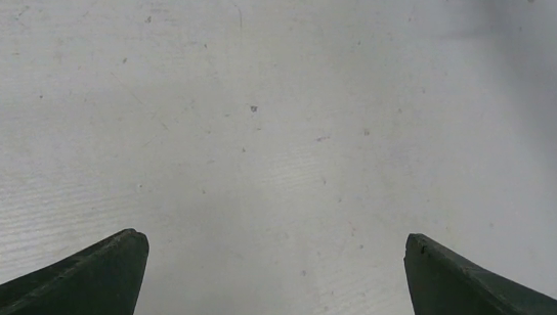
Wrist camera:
**How much is the distance from the point at (339, 197) to the point at (530, 107)?
A: 0.850 m
B: 1.511 m
C: 0.478 m
D: 0.269 m**
D

**For this image, is the point at (339, 197) less than 0.6 m away from the camera?
A: Yes
B: No**
A

**Is the point at (35, 144) nearer the camera than the point at (530, 107), or is it the reverse?
A: the point at (530, 107)
B: the point at (35, 144)**
B

**How much extra depth does the point at (127, 82) have over the point at (536, 296)?
A: 0.184 m
B: 0.345 m**
A

**what's the real distance the point at (127, 82) to the point at (536, 296)
A: 0.373 m
B: 0.243 m**
B

**Next, the distance between the point at (215, 291) and the point at (35, 144).
A: 0.068 m
B: 0.037 m
C: 0.127 m**
C

**closer to camera: the point at (529, 223) or the point at (215, 291)?
A: the point at (529, 223)
B: the point at (215, 291)**
B

